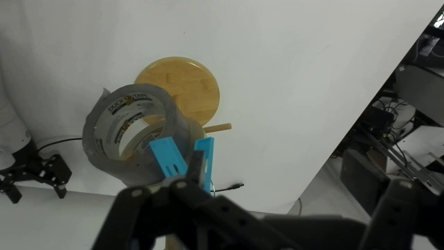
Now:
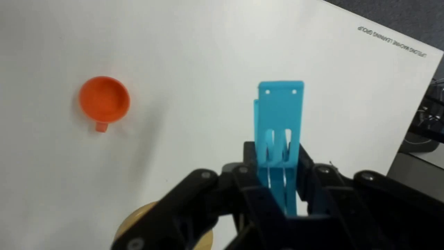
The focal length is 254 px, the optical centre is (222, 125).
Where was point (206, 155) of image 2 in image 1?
[225, 10]
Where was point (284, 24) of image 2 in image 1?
out of view
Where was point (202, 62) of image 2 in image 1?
out of view
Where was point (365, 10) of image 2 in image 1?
out of view
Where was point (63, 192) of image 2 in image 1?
[91, 29]
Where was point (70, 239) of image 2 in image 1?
[99, 79]
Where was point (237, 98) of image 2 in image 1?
out of view
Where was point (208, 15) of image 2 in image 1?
out of view
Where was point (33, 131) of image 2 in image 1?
out of view
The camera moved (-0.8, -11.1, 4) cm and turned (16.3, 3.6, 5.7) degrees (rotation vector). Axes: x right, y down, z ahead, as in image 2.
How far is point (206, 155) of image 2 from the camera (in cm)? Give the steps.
Match in image 1: (225, 10)
Lens distortion: small
Corrected for the turn = (225, 10) rotated by (-16.3, -3.6, -5.7) degrees = (202, 90)
Disparity in y = 90 - 155 = -65 px
Pixels from centre = 90 - 125 = -35 px
Depth = (focal length * move down - pixels from centre * move ahead) / disparity = (254 * (-11.1) - (-35) * 4) / (-65) = (-2819.4 - (-140)) / (-65) = -2679.4 / (-65) = 41.2 cm
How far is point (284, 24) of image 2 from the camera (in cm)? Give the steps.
Match in image 1: out of view, so can't triangulate
Depth ≈ 37.6 cm
